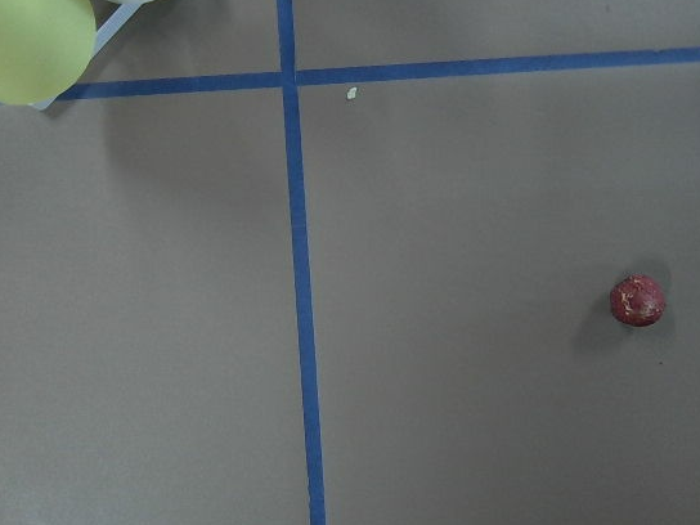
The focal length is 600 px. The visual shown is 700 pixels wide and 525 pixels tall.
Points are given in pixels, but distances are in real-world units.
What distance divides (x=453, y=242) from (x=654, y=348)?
5.67 inches

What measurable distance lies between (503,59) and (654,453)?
0.267m

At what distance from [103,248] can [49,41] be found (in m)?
0.144

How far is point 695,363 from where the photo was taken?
1.252ft

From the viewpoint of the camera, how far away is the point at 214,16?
1.223 ft

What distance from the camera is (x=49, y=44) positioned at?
0.264 meters

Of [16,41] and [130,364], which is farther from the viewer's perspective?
[130,364]

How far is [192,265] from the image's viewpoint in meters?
0.375

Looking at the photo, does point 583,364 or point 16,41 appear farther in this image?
point 583,364

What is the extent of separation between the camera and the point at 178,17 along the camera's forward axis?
0.372 meters

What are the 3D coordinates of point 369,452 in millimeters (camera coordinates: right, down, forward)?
(13, 119, 378)

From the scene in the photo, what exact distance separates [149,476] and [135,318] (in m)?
0.100

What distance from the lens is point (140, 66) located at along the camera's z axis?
1.221 ft

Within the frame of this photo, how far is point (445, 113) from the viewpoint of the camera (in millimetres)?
377

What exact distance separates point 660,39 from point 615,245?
134 mm

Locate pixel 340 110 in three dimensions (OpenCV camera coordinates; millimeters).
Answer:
(-6, -96, 375)

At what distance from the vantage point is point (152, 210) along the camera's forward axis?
0.374 metres

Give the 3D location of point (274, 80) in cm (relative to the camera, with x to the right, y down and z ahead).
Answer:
(-4.7, -11.4, 37.4)

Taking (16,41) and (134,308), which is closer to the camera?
(16,41)

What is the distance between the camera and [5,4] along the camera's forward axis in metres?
0.231

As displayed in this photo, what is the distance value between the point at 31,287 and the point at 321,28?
0.798 feet
